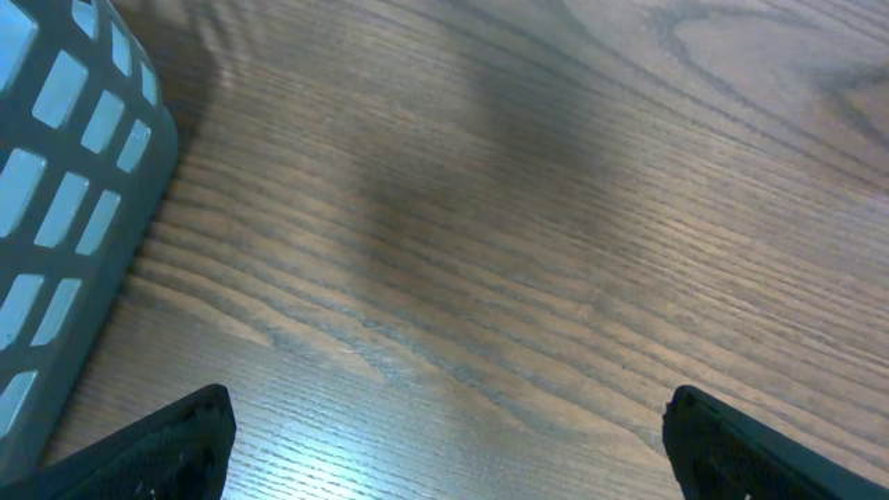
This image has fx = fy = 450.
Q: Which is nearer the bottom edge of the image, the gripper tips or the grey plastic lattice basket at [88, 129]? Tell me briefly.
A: The gripper tips are nearer the bottom of the image than the grey plastic lattice basket at [88, 129].
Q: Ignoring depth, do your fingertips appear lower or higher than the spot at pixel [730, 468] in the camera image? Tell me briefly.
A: The fingertips are higher in the camera image.
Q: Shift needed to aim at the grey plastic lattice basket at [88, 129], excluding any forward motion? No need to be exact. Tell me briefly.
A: 0.12 m left and 0.04 m up, roughly.
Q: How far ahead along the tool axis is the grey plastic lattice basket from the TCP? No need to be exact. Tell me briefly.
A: Roughly 0.09 m.
